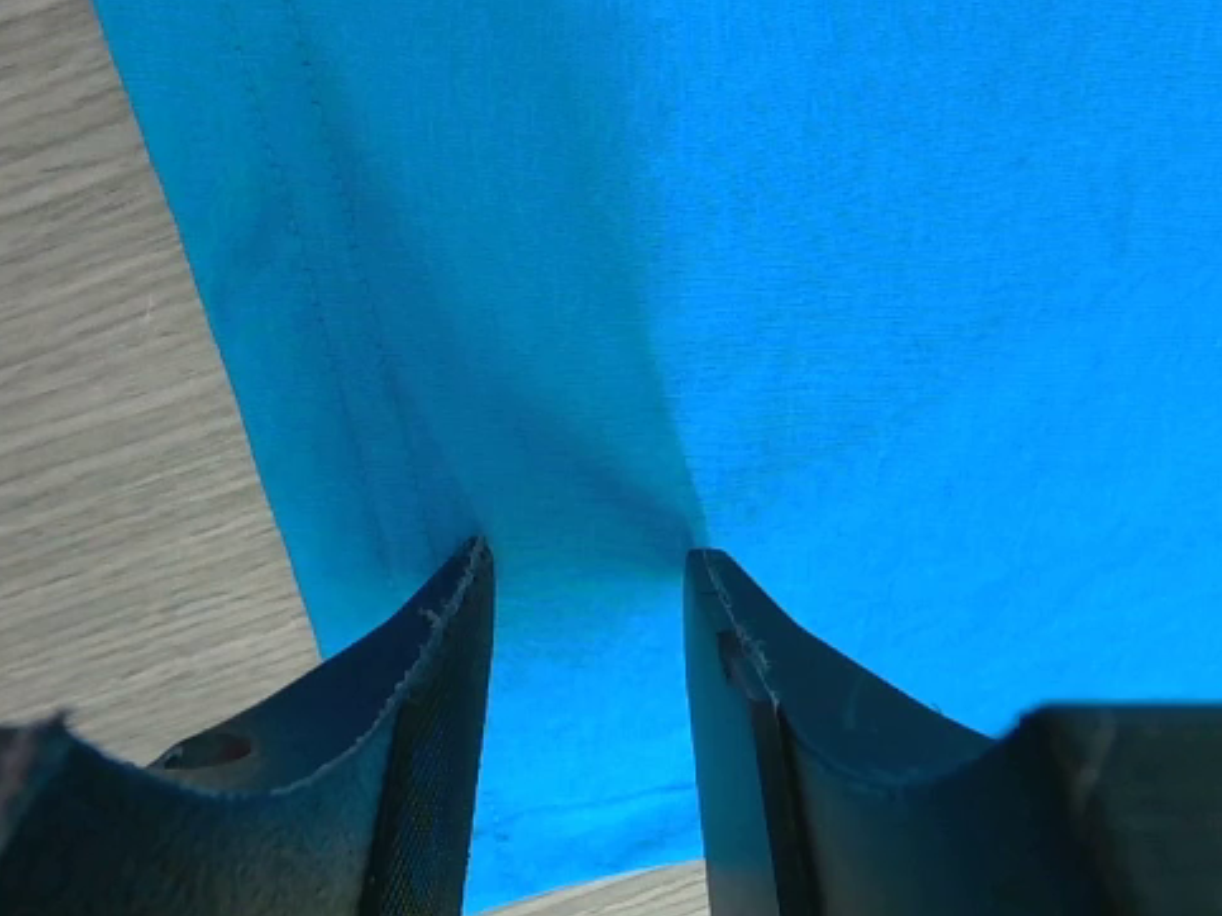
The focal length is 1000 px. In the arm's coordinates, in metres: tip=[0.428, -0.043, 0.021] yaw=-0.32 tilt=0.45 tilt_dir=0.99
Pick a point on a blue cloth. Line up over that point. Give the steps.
Blue cloth: at (909, 218)
Going straight down, the gripper lands at: (590, 544)
Error right in the image ≈ 0.045 m
Error up in the image ≈ 0.050 m
Image right, in the arm's axes = (cos(yaw), sin(yaw)) = (cos(-0.32), sin(-0.32)) = (0.949, -0.315)
Image up, in the arm's axes = (-sin(yaw), cos(yaw)) = (0.315, 0.949)
Move = error right · image right + error up · image up = 0.045 · (0.949, -0.315) + 0.050 · (0.315, 0.949) = (0.058, 0.033) m
New position = tip + move = (0.428, -0.043) + (0.058, 0.033) = (0.486, -0.010) m
Length of the move = √(0.058² + 0.033²) = 0.067 m
Lined up to begin with (within 0.02 m)? 0.067 ≥ 0.02, so no
